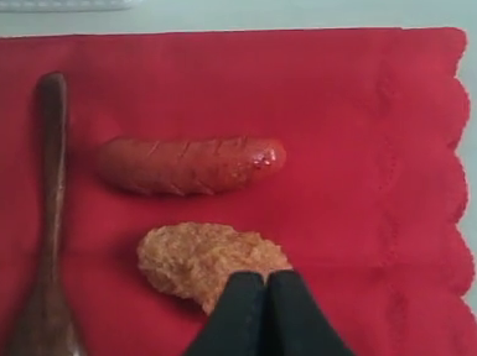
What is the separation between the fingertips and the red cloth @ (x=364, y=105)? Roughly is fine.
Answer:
21 centimeters
